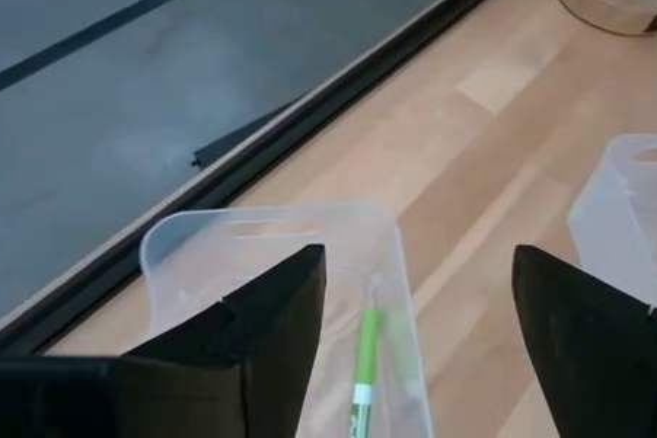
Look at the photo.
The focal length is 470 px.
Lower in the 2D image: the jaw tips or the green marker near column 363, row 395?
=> the green marker near column 363, row 395
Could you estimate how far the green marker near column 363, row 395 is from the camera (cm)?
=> 28.3 centimetres
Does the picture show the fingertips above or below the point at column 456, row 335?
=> above
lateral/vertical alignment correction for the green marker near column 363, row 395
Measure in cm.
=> 1.8 centimetres to the left, 16.3 centimetres down
